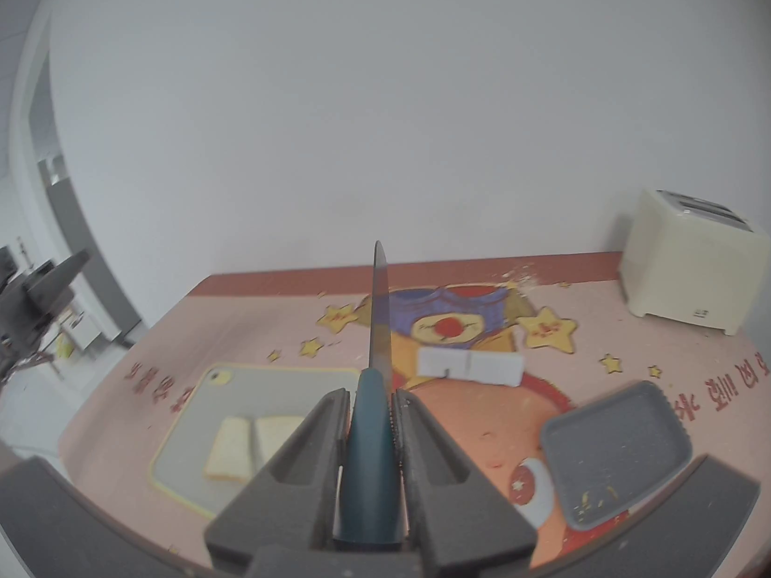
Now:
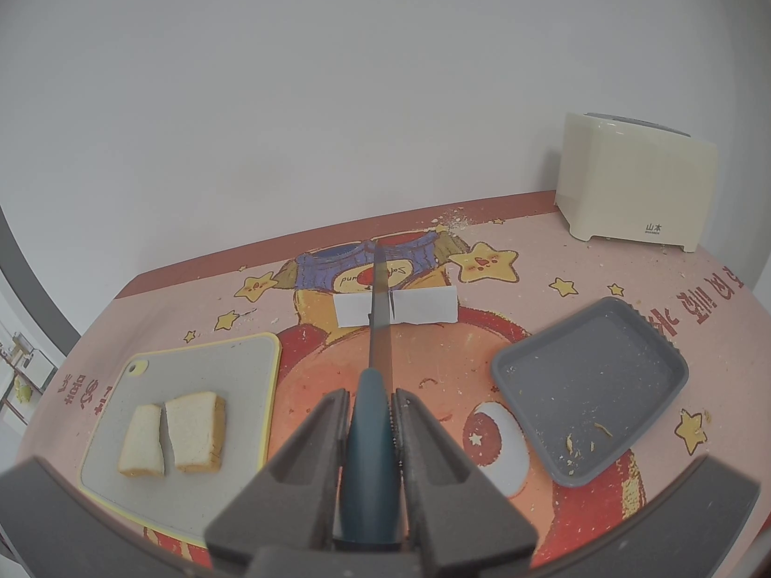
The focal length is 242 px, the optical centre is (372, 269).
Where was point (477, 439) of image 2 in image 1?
[519, 485]
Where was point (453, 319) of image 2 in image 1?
[516, 383]
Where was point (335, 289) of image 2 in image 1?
[414, 335]
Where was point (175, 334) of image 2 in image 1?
[259, 350]
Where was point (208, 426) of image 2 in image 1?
hidden
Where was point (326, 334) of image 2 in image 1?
[405, 379]
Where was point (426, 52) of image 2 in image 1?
[517, 112]
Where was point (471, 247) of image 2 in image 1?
[537, 311]
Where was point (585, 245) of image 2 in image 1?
[638, 321]
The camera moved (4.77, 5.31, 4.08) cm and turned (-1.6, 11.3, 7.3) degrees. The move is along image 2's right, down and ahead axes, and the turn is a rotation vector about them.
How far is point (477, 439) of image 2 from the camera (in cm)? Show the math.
Match in image 1: (519, 485)
Lens distortion: too large to triangulate
Depth by eye: about 13.1 cm
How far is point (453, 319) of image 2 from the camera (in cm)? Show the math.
Match in image 1: (516, 383)
Lens distortion: too large to triangulate
Depth by eye: about 21.4 cm
